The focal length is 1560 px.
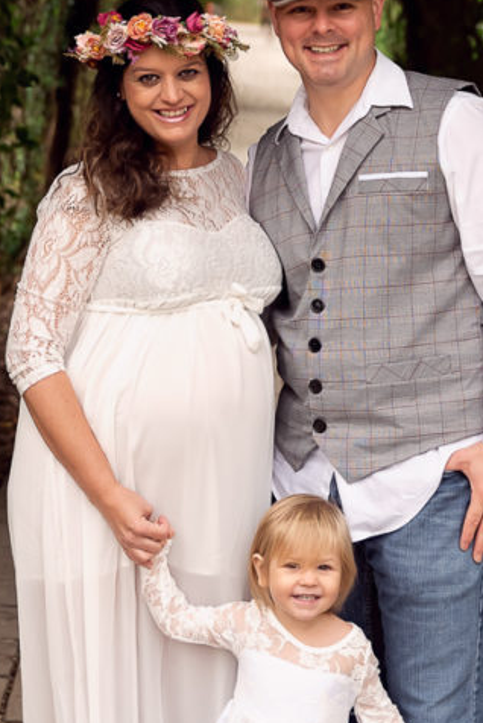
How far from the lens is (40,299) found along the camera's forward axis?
2736 mm

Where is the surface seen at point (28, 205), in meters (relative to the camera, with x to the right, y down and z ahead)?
(-1.25, -0.91, 9.17)

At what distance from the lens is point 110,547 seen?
2789mm

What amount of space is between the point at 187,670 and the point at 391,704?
38 cm

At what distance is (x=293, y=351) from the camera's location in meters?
2.79

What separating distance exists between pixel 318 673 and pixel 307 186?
2.80 ft

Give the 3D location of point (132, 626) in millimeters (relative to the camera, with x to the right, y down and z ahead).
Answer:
(-196, 479, 2816)

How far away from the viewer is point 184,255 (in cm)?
273

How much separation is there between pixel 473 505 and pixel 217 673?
58 centimetres

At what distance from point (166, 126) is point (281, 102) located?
1745cm

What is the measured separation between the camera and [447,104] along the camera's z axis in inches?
106

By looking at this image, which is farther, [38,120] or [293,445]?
[38,120]

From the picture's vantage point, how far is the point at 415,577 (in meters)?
2.69

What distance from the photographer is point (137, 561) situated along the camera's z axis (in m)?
2.74

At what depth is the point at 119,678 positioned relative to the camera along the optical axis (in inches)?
111

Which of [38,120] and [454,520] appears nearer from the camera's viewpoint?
[454,520]

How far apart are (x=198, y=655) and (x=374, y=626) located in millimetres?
341

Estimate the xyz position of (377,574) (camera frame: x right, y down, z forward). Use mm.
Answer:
(241, 378, 2763)

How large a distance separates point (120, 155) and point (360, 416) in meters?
0.63

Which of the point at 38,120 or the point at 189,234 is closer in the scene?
the point at 189,234

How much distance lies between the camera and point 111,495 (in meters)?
2.71
